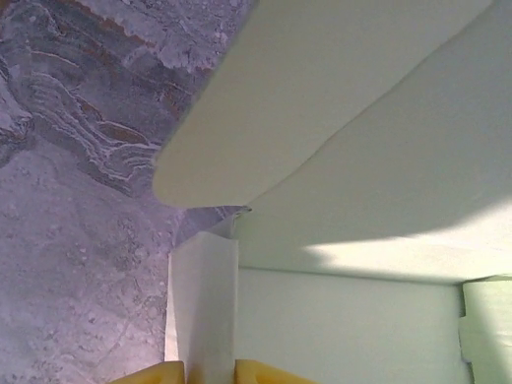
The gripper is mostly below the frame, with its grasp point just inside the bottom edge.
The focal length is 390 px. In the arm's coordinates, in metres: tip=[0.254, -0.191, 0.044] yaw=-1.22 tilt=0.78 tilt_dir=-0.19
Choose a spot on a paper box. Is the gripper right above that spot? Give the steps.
Paper box: pixel (357, 207)
Spot straight below the gripper: (207, 382)
Error right in the picture ≈ 0.031 m
Error up in the picture ≈ 0.042 m
Picture right, in the arm's axes = (cos(yaw), sin(yaw)) = (cos(-1.22), sin(-1.22)) = (0.344, -0.939)
Picture up, in the arm's axes = (-sin(yaw), cos(yaw)) = (0.939, 0.344)
Move = error right * picture right + error up * picture up = 0.031 * (0.344, -0.939) + 0.042 * (0.939, 0.344) = (0.050, -0.015) m
New position = tip + move = (0.254, -0.191) + (0.050, -0.015) = (0.304, -0.206) m
Length of the move = sqrt(0.050^2 + (-0.015)^2) = 0.052 m
Lined up (within 0.02 m)? 0.052 >= 0.02, so no
